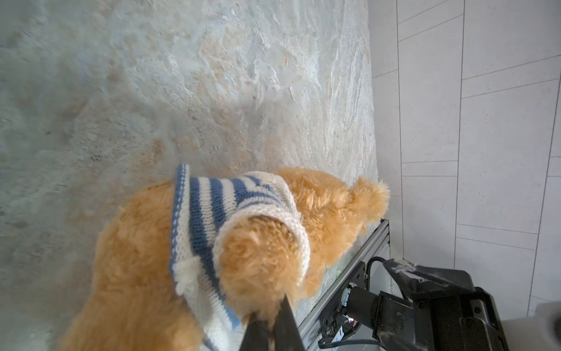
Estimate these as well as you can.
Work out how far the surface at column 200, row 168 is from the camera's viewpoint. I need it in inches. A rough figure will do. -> 8 inches
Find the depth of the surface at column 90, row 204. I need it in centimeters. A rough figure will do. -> 15 centimeters
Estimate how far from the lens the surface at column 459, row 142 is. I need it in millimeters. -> 481 millimeters
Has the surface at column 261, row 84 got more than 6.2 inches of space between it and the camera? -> Yep
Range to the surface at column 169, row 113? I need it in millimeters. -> 189 millimeters
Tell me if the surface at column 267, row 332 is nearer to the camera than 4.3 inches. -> Yep
